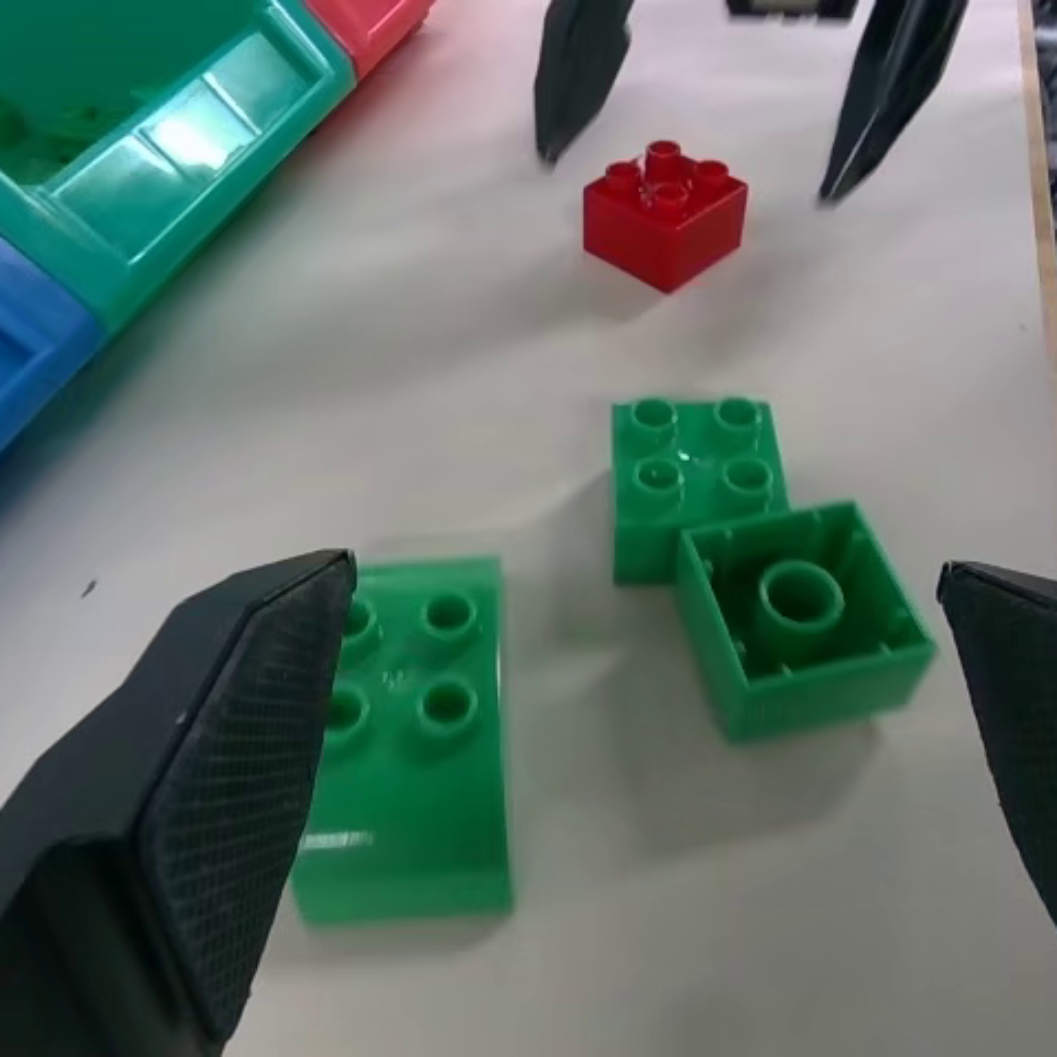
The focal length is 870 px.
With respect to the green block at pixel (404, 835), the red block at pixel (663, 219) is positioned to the right in the frame.
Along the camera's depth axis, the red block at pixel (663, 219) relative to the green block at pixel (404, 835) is farther.
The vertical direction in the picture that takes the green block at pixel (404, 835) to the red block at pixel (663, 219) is up.
